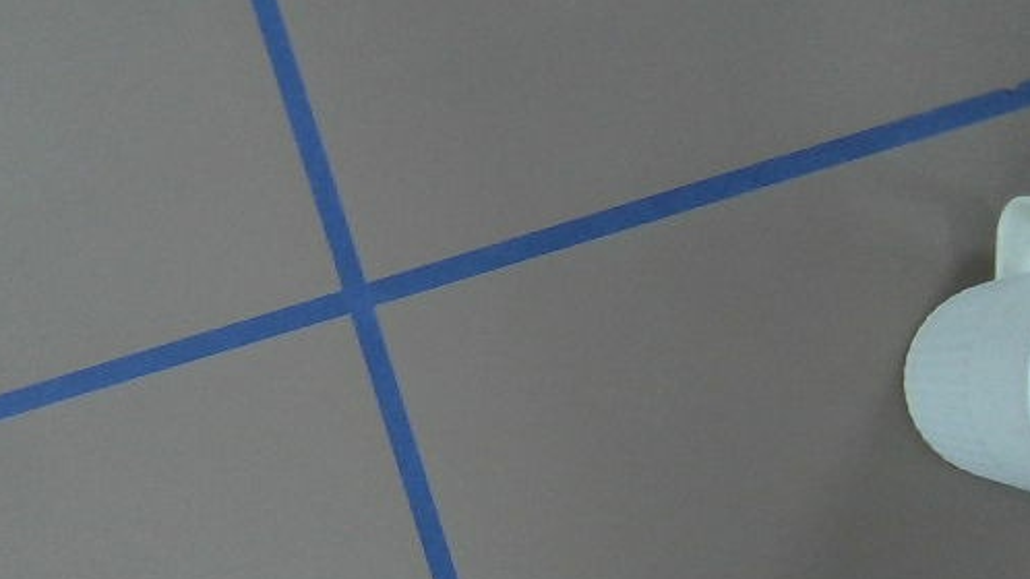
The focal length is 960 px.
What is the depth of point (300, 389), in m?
0.390
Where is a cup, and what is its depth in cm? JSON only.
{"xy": [1006, 360], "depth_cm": 30.7}
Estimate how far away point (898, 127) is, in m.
0.375
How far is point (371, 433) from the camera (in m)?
0.389
